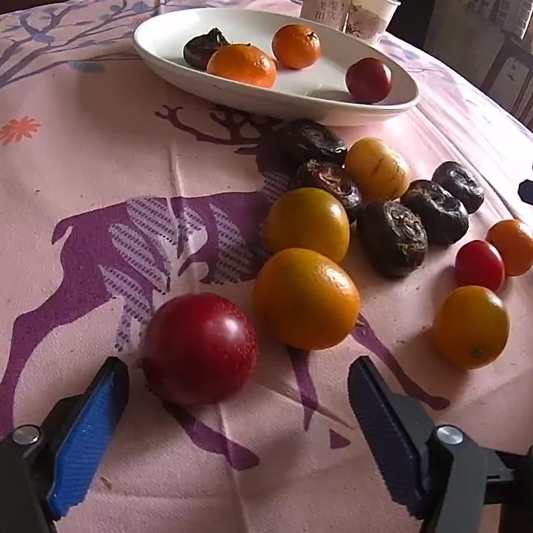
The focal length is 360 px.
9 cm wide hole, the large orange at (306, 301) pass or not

yes

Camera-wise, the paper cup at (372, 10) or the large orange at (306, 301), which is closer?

the large orange

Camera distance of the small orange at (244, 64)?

20.9 cm

